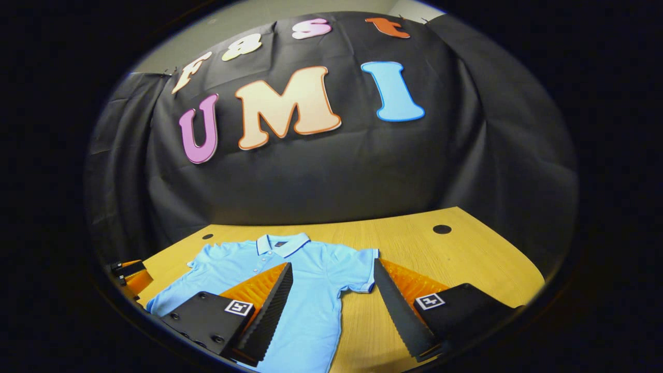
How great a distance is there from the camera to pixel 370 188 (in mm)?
540

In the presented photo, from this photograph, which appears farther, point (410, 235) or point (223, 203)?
point (223, 203)

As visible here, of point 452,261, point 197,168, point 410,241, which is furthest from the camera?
point 197,168

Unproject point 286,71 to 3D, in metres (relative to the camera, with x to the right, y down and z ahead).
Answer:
(-0.177, -0.525, 0.461)

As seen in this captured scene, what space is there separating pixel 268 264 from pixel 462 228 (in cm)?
52.1

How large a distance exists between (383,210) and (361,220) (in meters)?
0.089

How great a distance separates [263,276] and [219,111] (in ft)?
2.232

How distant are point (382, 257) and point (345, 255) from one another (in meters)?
0.089

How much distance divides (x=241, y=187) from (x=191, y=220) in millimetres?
443

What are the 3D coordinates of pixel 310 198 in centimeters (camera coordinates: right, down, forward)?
(-7.4, 2.8, 56.8)

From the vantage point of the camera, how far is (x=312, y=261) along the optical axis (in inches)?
14.34

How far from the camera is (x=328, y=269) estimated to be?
321mm

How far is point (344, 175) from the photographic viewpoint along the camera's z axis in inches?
21.04

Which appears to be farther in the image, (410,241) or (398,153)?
(398,153)

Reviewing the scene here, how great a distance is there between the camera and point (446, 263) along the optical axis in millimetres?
242

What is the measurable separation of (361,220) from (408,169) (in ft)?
0.832

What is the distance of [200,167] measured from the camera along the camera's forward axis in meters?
0.537

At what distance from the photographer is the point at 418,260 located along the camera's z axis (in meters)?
0.283

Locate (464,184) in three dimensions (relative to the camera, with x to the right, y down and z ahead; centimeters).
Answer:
(51.6, -2.8, 49.6)

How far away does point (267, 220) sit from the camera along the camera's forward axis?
614 millimetres

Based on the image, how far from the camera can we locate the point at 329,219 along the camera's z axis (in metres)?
0.589

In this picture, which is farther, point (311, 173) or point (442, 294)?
point (311, 173)

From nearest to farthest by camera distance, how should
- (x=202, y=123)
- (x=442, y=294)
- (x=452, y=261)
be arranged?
(x=442, y=294), (x=452, y=261), (x=202, y=123)
